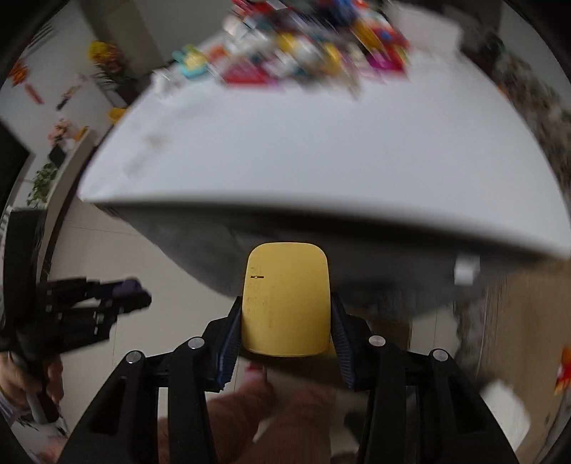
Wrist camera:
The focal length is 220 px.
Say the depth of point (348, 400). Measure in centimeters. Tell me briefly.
The z-distance from the camera to point (348, 400) is 67.0 centimeters.

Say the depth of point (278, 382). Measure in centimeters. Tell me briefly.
The z-distance from the camera to point (278, 382) is 75.5 centimeters.

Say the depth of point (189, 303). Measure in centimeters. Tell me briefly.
The z-distance from the camera to point (189, 303) is 92.3 centimeters.

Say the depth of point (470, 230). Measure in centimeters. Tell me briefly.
The z-distance from the camera to point (470, 230) is 13.6 centimeters.

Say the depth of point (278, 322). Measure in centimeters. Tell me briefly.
The z-distance from the camera to point (278, 322) is 10.6 centimeters.

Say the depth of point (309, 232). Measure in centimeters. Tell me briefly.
The z-distance from the camera to point (309, 232) is 23.0 centimeters.

